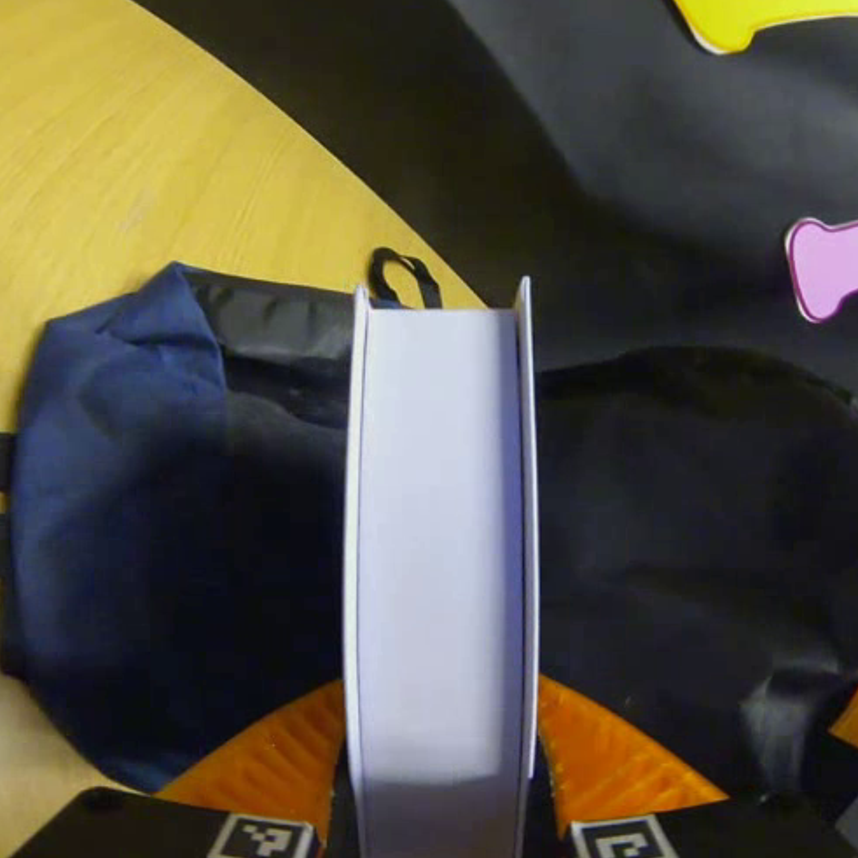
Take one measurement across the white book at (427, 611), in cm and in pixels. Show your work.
True size ≈ 3.6 cm
Opposite edges: (345, 611), (539, 611)
Size in pixels = 539 − 345 = 194 px
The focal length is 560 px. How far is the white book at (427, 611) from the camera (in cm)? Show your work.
Distance from the camera = focal length × true size / size in pixels = 560 × 3.6 / 194 = 10.4 cm
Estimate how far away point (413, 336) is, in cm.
11.4
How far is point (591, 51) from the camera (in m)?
0.306
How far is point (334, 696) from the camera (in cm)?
11.9
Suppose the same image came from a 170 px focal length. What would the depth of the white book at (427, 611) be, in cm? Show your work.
Distance from the camera = focal length × true size / size in pixels = 170 × 3.6 / 194 = 3.2 cm
